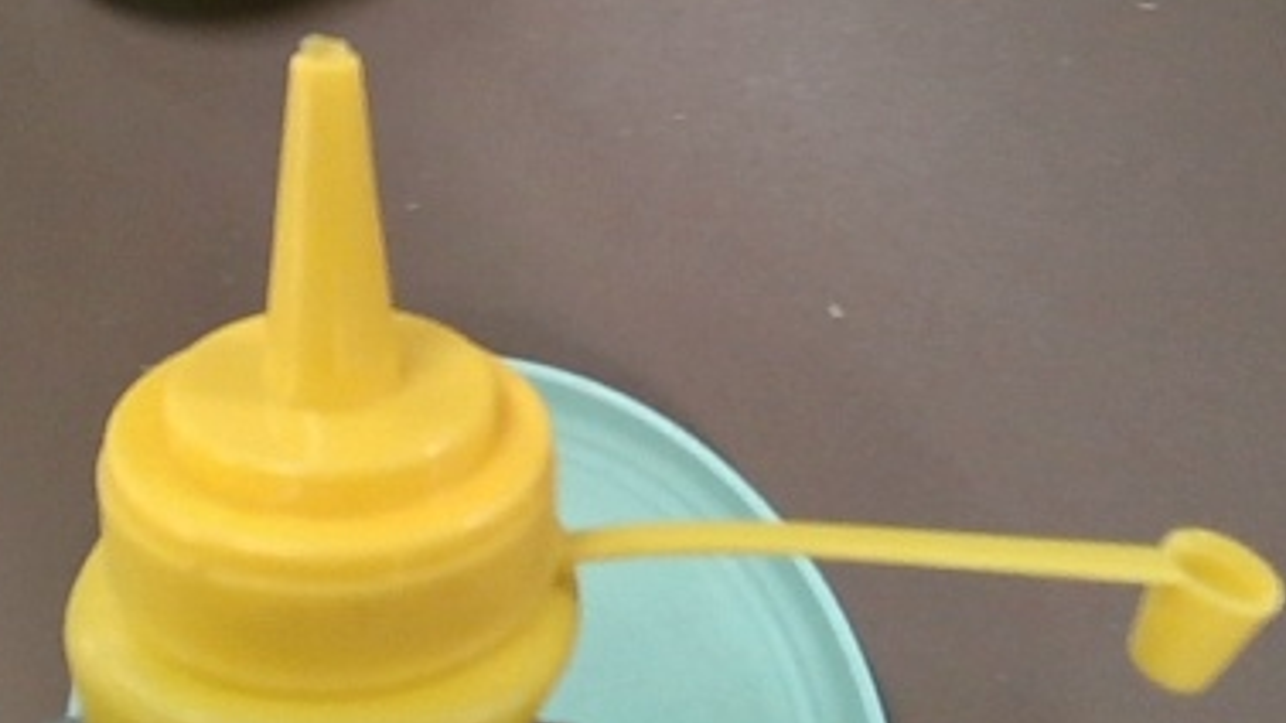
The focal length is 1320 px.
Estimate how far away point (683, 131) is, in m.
0.334
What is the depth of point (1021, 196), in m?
0.304
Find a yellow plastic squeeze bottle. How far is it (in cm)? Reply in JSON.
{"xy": [322, 605], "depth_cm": 9.7}
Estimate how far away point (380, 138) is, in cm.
36.2
